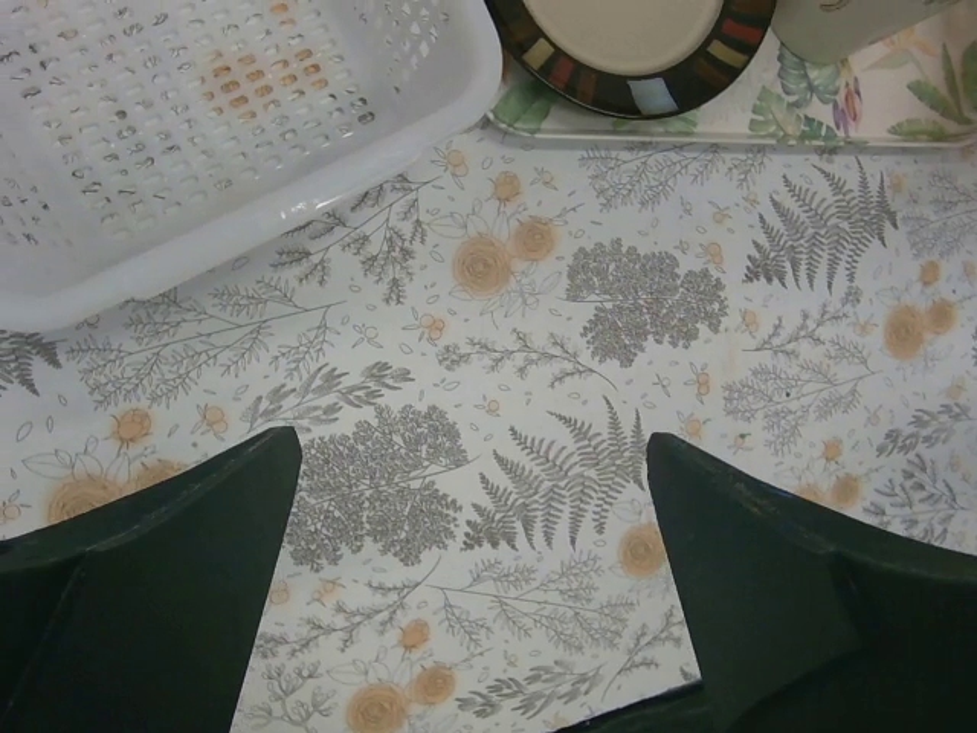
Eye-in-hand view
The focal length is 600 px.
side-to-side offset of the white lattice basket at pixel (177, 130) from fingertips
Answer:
Left: 174 mm
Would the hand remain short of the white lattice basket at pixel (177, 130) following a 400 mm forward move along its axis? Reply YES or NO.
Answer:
NO
